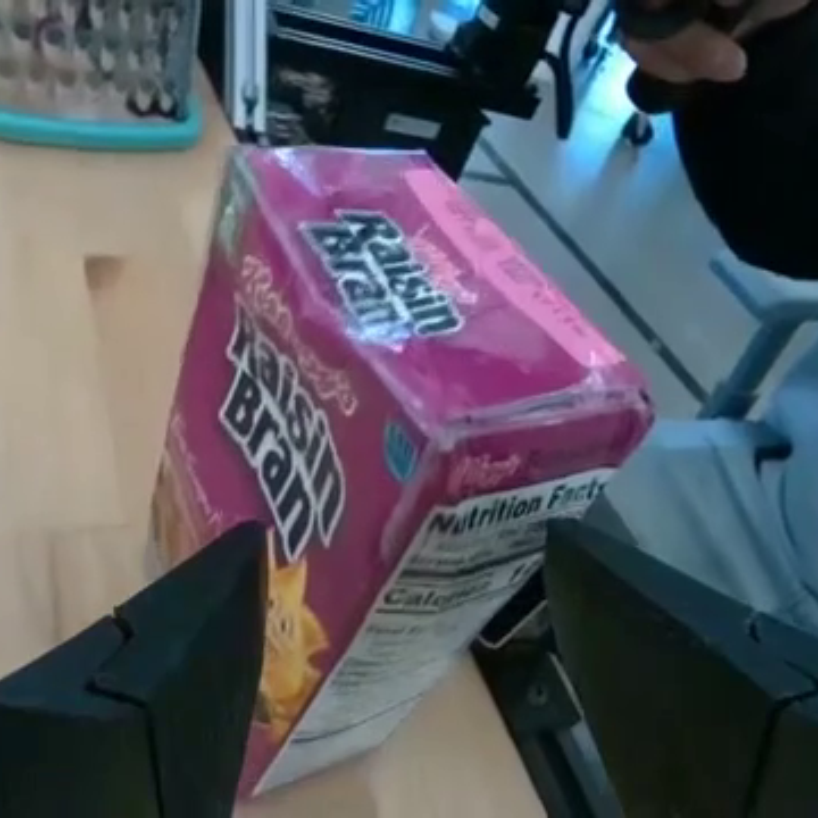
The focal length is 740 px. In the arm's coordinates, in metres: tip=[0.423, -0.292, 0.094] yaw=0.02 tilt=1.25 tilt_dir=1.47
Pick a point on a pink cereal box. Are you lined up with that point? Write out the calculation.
Pink cereal box: at (412, 412)
Going straight down, the gripper lands at: (403, 544)
Gap right in the image ~ -0.008 m
Gap up in the image ~ 0.000 m
Image right, in the arm's axes = (cos(yaw), sin(yaw)) = (cos(0.02), sin(0.02)) = (1.000, 0.020)
Image up, in the arm's axes = (-sin(yaw), cos(yaw)) = (-0.020, 1.000)
Move = gap right * image right + gap up * image up = -0.008 * (1.000, 0.020) + 0.000 * (-0.020, 1.000) = (-0.008, 0.000) m
New position = tip + move = (0.423, -0.292) + (-0.008, 0.000) = (0.415, -0.292) m
Distance to move = sqrt((-0.008)**2 + 0.000**2) = 0.008 m
Lined up (within 0.02 m)? 0.008 < 0.02, so yes
